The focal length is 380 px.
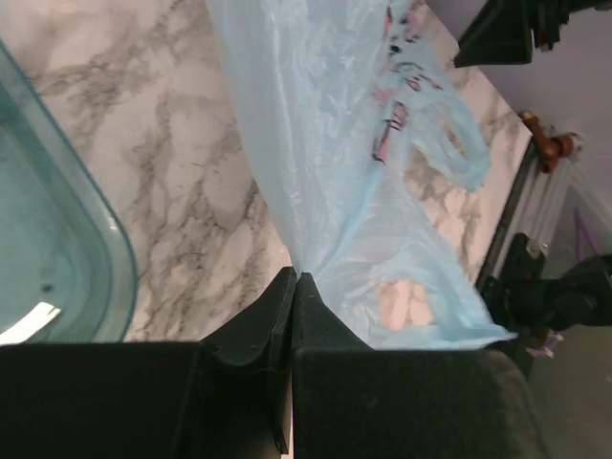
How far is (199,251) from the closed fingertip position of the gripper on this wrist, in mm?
205

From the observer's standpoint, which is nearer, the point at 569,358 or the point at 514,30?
the point at 514,30

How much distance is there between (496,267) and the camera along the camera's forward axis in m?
0.52

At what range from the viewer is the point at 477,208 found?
518 millimetres

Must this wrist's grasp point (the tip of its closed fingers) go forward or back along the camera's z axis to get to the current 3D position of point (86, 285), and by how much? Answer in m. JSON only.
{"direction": "forward", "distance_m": 0.140}

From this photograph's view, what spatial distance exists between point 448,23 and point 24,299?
1.987ft

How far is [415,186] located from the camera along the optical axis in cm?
46.7

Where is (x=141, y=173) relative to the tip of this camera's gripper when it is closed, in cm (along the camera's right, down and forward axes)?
(-13.6, -7.0, 16.8)

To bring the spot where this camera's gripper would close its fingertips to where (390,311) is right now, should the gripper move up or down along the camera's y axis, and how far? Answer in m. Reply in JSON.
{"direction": "down", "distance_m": 0.069}

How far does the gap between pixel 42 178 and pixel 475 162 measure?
1.602 feet

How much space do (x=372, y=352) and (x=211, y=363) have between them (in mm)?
18

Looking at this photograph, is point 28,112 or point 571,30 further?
point 571,30

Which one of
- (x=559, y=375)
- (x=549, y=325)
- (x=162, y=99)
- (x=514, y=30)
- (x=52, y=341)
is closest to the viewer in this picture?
(x=52, y=341)

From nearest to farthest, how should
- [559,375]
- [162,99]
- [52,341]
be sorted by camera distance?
1. [52,341]
2. [162,99]
3. [559,375]

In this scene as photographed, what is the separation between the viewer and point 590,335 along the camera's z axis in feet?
2.02

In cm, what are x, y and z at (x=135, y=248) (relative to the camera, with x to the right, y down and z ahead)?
(-14.4, 1.2, 30.9)

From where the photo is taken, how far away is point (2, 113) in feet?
0.90

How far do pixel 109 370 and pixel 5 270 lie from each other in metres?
0.31

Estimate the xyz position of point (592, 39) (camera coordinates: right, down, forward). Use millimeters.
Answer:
(369, -252, 482)

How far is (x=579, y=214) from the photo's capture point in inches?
25.13

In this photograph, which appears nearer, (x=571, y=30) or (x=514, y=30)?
(x=514, y=30)

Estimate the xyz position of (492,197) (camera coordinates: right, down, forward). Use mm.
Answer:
(266, -53, 537)

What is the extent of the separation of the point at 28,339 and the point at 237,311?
15.8cm

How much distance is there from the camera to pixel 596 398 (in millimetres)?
602

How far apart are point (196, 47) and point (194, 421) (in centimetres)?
38.3

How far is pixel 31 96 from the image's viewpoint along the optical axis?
0.925ft

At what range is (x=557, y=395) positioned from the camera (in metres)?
0.56
